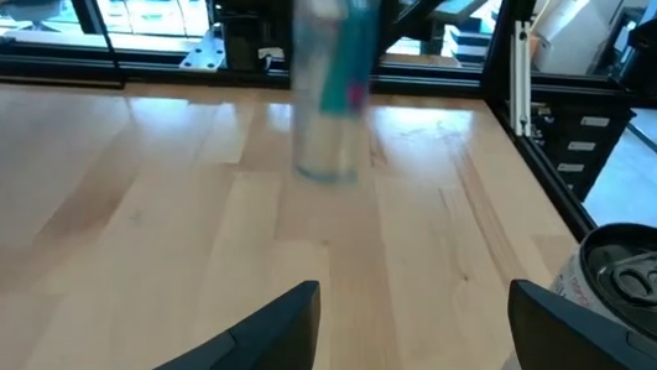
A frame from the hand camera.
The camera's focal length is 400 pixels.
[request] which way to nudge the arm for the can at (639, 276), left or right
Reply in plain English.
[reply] Should be right.
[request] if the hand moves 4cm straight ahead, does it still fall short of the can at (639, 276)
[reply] no
